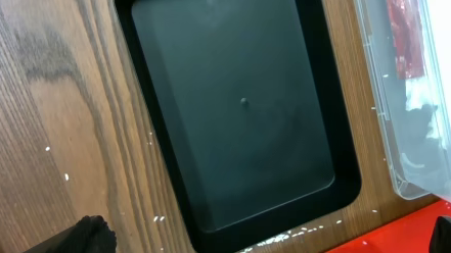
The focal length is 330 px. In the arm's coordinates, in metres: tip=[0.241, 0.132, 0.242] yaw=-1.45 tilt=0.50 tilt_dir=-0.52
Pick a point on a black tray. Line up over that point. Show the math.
Black tray: at (221, 15)
Where the gripper would land: (193, 134)
Error right in the picture ≈ 0.029 m
Error up in the picture ≈ 0.122 m
Picture right, in the arm's axes = (cos(yaw), sin(yaw)) = (cos(-1.45), sin(-1.45)) = (0.121, -0.993)
Picture up, in the arm's axes = (-sin(yaw), cos(yaw)) = (0.993, 0.121)
Move = error right * picture right + error up * picture up = 0.029 * (0.121, -0.993) + 0.122 * (0.993, 0.121) = (0.125, -0.014) m
New position = tip + move = (0.241, 0.132) + (0.125, -0.014) = (0.366, 0.118) m
Distance to move = sqrt(0.125^2 + (-0.014)^2) = 0.126 m
Lined up before moving (within 0.02 m)? 0.126 >= 0.02, so no
